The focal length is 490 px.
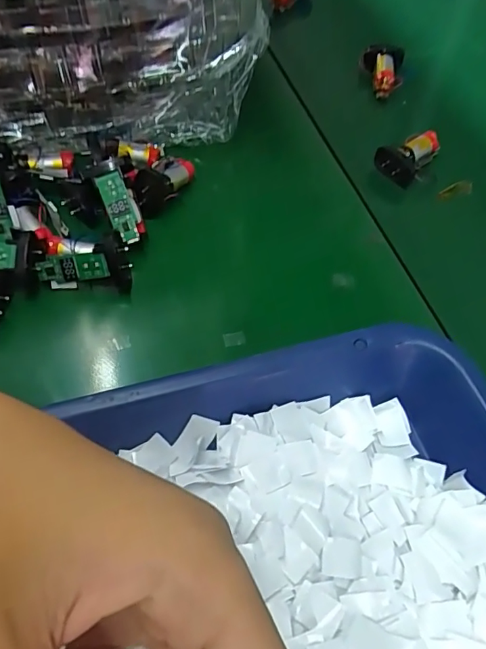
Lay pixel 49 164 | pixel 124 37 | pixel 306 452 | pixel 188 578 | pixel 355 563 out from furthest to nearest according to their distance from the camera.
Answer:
pixel 49 164
pixel 124 37
pixel 306 452
pixel 355 563
pixel 188 578

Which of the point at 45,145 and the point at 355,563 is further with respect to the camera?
the point at 45,145

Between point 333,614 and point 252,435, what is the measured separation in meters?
0.080

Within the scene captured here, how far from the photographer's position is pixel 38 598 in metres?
0.099

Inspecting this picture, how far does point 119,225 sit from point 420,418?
202mm

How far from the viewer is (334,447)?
233 millimetres

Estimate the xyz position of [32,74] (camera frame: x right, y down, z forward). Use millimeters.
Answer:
(-128, -151, 297)

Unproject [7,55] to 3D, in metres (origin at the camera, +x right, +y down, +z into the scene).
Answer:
(-0.137, -0.155, 0.284)

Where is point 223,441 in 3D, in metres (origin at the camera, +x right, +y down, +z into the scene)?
(-0.010, 0.056, 0.236)

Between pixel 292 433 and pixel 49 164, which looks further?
pixel 49 164

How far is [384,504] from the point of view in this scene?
22.4cm

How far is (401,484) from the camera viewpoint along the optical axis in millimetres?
230

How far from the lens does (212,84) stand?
0.333 m

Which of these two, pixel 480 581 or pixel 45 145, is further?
pixel 45 145

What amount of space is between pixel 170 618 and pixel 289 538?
0.395 ft

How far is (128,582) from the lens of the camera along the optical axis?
0.334ft

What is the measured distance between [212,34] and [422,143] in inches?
6.52

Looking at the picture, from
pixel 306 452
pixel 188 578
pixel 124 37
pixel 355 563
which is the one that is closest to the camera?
pixel 188 578

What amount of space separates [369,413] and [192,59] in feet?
0.829

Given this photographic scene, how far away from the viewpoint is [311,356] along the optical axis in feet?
0.791

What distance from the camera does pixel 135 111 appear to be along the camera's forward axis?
33.6cm

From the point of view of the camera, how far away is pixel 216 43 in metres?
0.318
